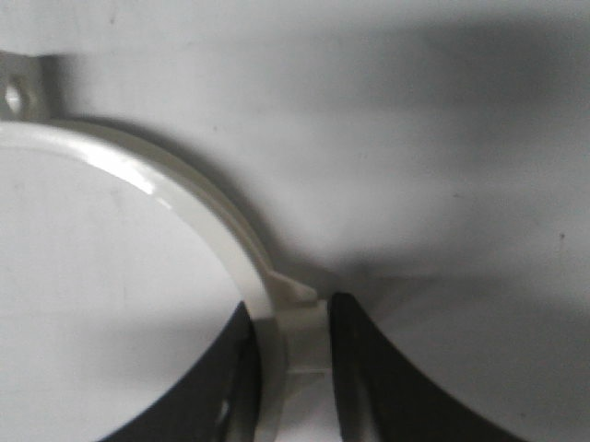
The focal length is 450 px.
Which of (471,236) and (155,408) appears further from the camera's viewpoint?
(471,236)

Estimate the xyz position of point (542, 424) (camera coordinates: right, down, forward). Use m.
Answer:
(0.074, 0.064, 0.136)

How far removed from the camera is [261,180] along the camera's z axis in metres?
0.123

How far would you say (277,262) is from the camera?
0.418 ft

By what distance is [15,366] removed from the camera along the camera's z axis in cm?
13.8

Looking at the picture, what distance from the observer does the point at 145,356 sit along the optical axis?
0.445ft

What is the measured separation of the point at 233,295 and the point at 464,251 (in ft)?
0.215

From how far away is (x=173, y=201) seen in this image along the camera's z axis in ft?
0.328

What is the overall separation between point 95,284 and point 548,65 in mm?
134

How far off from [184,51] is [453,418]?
10.1 centimetres

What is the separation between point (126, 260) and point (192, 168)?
34 millimetres

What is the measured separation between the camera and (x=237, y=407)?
74mm

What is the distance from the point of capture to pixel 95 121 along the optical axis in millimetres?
121

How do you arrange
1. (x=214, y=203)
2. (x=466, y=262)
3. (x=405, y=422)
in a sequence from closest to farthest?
1. (x=405, y=422)
2. (x=214, y=203)
3. (x=466, y=262)

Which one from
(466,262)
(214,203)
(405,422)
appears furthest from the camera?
(466,262)

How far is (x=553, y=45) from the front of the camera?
113 mm

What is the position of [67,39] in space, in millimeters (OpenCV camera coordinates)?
(-57, -44, 117)

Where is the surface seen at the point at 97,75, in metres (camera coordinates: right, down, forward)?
(-0.050, -0.035, 0.119)

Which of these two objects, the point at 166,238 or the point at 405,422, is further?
the point at 166,238

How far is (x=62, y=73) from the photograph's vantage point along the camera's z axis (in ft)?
0.389

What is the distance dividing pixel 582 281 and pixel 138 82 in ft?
0.430

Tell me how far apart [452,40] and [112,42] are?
8.6 cm

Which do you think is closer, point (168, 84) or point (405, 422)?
point (405, 422)
